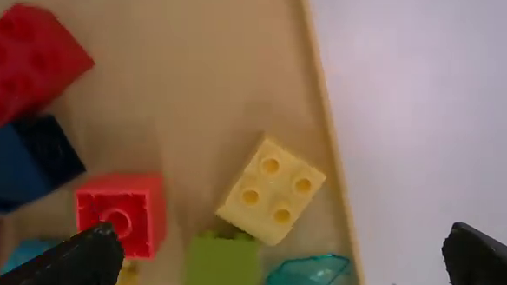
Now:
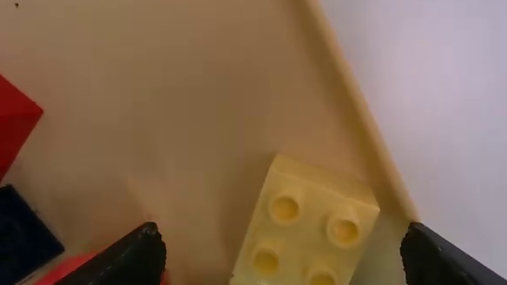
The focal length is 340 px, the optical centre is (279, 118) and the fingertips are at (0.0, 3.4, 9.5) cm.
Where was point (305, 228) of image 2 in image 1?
[280, 180]
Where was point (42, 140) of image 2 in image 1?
[87, 85]
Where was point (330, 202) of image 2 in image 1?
[299, 166]
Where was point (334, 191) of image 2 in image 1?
[303, 161]
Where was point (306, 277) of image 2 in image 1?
[272, 211]
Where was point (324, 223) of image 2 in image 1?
[292, 179]
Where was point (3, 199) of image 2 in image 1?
[46, 124]
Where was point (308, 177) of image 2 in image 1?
[289, 150]
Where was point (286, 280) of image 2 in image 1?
[260, 210]
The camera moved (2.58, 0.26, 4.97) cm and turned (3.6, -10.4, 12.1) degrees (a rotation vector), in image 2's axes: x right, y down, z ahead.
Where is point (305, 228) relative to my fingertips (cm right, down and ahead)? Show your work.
Same point in image 1: (280, 180)
Lens distortion: small
Corrected for the turn = (280, 180) rotated by (-3.6, 10.4, -12.1) degrees = (358, 195)
Parallax in x = 358 - 305 = 53 px
Pixels from centre = 358 - 279 = 79 px
Depth = (focal length × move right - pixels from centre × move ahead) / parallax = (340 × 2.58 - 79 × 4.97) / 53 = (877.2 - 392.63) / 53 = 484.57 / 53 = 9.1 cm
Right of the camera = (x - centre x) × depth / focal length = (305 - 279) × 9.1 / 340 = 0.7 cm
Down from the camera = (y - centre y) × depth / focal length = (228 - 118) × 9.1 / 340 = 2.9 cm
Offset = (right, down, depth) - fingertips = (0.7, 2.9, 9.1) - (0.0, 3.4, 9.5) = (0.7, -0.5, -0.4) cm
Between the fingers? yes
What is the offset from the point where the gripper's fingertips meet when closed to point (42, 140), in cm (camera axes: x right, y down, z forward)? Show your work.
Same point in image 1: (87, 85)
Lens distortion: small
Corrected for the turn = (87, 85) rotated by (-3.6, 10.4, -12.1) degrees = (161, 140)
Parallax in x = 161 - 42 = 119 px
Pixels from centre = 161 - 279 = -118 px
Depth = (focal length × move right - pixels from centre × move ahead) / parallax = (340 × 2.58 - (-118) × 4.97) / 119 = (877.2 - (-586.46)) / 119 = 1463.66 / 119 = 12.3 cm
Right of the camera = (x - centre x) × depth / focal length = (42 - 279) × 12.3 / 340 = -8.6 cm
Down from the camera = (y - centre y) × depth / focal length = (140 - 118) × 12.3 / 340 = 0.8 cm
Offset = (right, down, depth) - fingertips = (-8.6, 0.8, 12.3) - (0.0, 3.4, 9.5) = (-8.6, -2.6, 2.8) cm
Between the fingers? no
